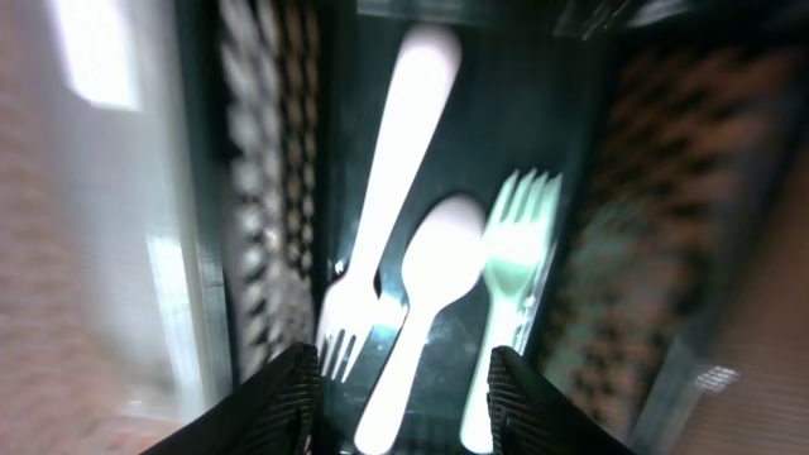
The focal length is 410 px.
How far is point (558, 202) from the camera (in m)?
0.169
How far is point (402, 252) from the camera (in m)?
0.184
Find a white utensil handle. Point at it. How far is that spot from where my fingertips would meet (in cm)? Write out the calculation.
Where the fingertips would meet: at (399, 376), depth ≈ 9.5 cm
White utensil handle: at (427, 61), depth ≈ 15.0 cm
Forward = object depth − fingertip depth = 15.0 − 9.5 = 5.5 cm
Right of the fingertips ≈ 1.0 cm
Down from the fingertips ≈ -9.5 cm
Distance = √(forward² + right² + down²) = √(5.5² + 1.0² + (-9.5)²) = 11.0 cm
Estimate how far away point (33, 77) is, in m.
0.166
